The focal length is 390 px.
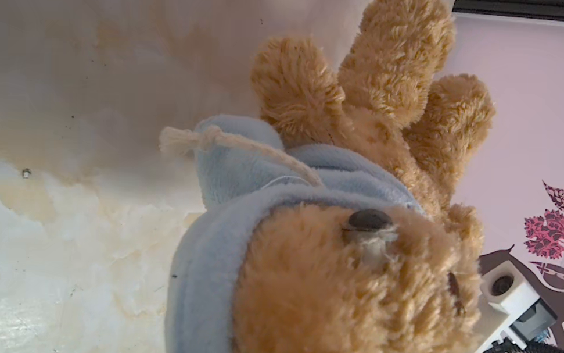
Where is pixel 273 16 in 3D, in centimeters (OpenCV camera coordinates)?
(-0.4, -10.3, 27.9)

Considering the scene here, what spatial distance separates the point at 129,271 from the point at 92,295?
0.023m

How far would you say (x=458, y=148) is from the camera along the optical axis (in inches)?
8.24

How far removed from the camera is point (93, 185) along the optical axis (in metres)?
0.189

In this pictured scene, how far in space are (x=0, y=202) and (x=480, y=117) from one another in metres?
0.231

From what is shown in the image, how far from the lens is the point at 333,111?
17.2 centimetres

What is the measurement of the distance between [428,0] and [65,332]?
0.231 metres

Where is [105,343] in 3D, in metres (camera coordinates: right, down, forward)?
(-0.095, 0.085, 0.215)

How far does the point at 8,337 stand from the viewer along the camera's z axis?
17.1 centimetres

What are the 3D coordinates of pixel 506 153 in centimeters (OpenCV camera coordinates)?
(44.5, -4.1, 73.8)

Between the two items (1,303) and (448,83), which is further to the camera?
(448,83)

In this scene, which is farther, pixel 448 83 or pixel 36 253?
pixel 448 83

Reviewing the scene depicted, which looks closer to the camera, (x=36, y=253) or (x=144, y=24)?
(x=36, y=253)

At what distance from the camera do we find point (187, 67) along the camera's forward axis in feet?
0.731

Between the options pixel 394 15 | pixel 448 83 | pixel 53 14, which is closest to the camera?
pixel 53 14

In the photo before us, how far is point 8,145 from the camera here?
156mm

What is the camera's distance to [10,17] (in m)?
0.149

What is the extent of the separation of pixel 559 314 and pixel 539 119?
0.342 meters

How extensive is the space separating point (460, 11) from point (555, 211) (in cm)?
42.7

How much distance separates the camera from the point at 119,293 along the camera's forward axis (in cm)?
21.6

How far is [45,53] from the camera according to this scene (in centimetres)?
16.1

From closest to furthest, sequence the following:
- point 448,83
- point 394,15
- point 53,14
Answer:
point 53,14
point 394,15
point 448,83

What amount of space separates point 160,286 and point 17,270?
86 mm
